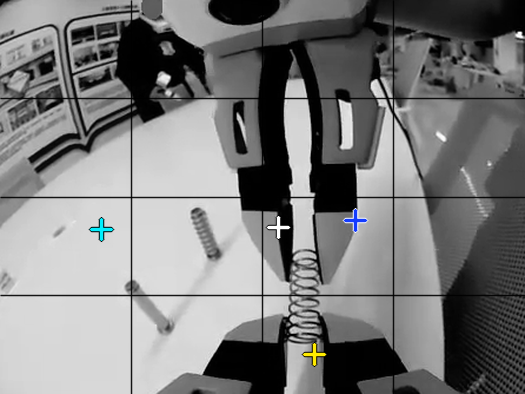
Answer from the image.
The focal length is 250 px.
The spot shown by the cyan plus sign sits 13.8 inches from the camera.
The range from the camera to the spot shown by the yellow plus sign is 5.9 inches.
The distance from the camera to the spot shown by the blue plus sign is 4.3 inches.
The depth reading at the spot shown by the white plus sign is 4.9 inches.
